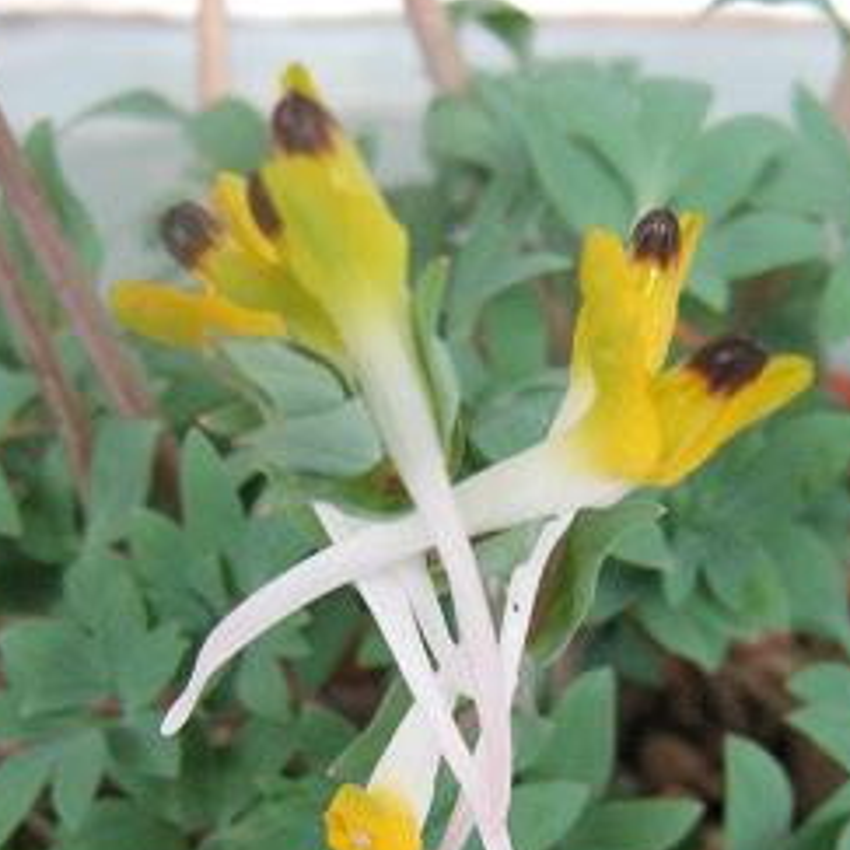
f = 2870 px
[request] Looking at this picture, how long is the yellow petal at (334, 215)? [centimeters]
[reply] 1.2 cm.
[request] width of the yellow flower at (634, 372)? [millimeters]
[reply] 12 mm.
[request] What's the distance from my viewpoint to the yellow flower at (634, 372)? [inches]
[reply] 5.1 in.
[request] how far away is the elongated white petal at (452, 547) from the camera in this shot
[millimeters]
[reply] 136 mm.
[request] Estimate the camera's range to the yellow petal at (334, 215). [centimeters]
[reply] 12.6 cm.
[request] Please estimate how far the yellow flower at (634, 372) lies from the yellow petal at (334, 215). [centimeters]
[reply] 1.6 cm.
